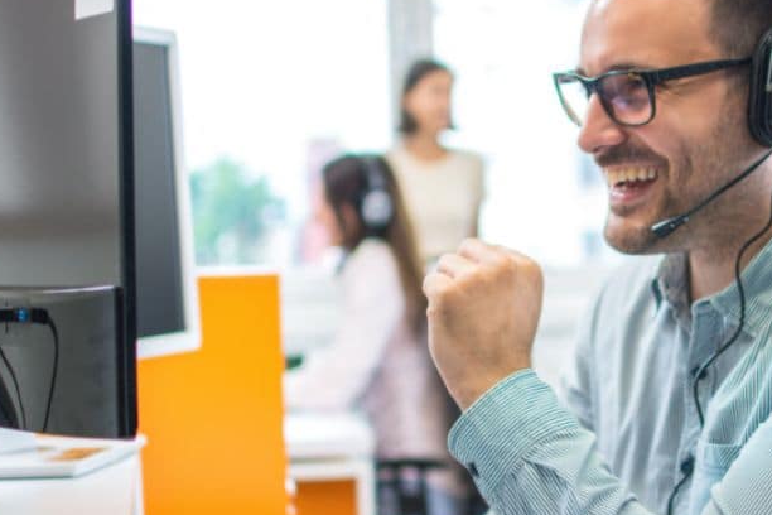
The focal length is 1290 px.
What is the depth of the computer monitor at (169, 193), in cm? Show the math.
Edge pixels: (157, 29), (169, 353)
Real size ≈ 34.5 cm
Size in pixels = √((169 - 157)² + (353 - 29)²) = 324 px
Depth = focal length × real size / size in pixels = 1290 × 34.5 / 324 = 137.4 cm
